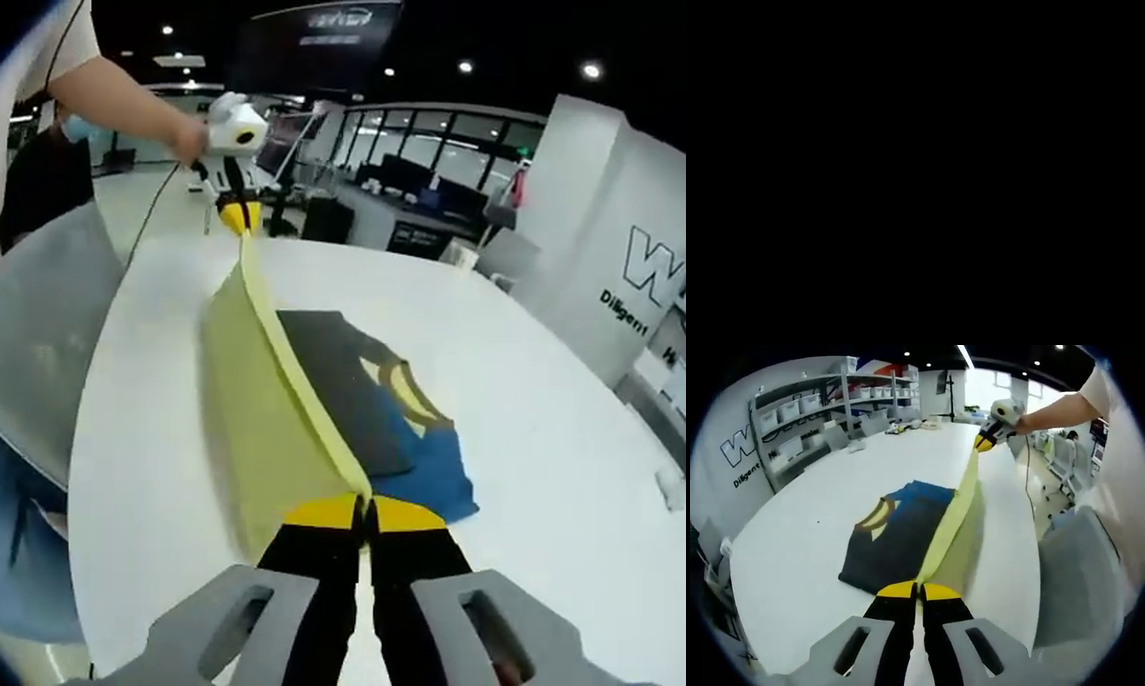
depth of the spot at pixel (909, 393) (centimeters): 321.1
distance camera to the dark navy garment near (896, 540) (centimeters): 32.1
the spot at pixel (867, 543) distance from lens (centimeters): 31.7
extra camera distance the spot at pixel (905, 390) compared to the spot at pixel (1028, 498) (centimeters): 257.0
